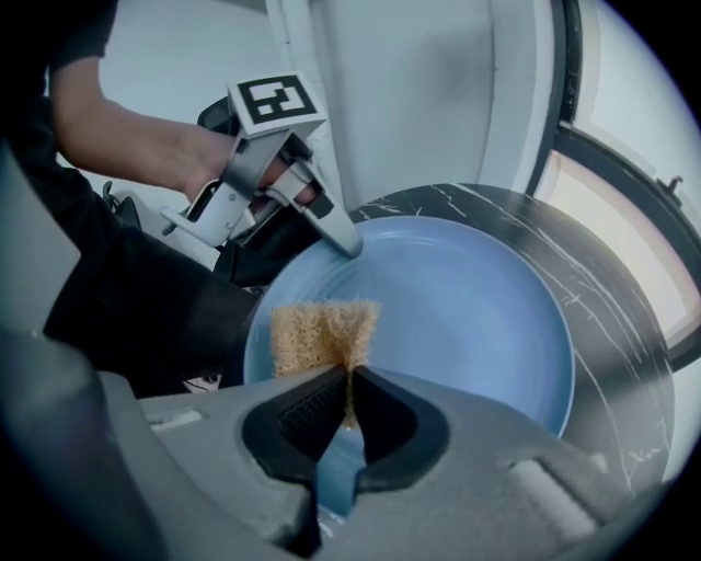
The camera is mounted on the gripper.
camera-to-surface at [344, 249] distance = 16 cm
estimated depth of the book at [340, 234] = not found
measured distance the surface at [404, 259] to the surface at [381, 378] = 12 cm
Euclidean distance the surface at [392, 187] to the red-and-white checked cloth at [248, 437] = no red-and-white checked cloth visible
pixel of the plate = [470, 319]
